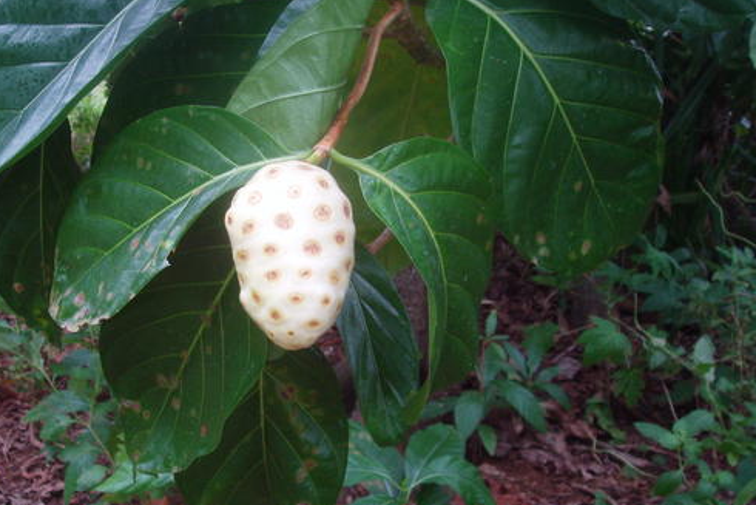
Of the white fruit at <292, 250> and the fruit stem at <358, 82>, the more distant from the viewpoint is the fruit stem.
The green leaf at <182, 352> sits 73.7 cm from the camera.
Of the point at <317, 266> and the point at <551, 179>, the more distant from the viewpoint is the point at <551, 179>.
The point at <8, 17> is at a depth of 69.4 cm.
Straight-line distance, the white fruit at <292, 250> to the fruit stem at <358, 82>: 14.6 cm.
The picture puts the point at <148, 355> at a depth of 74.1 cm.
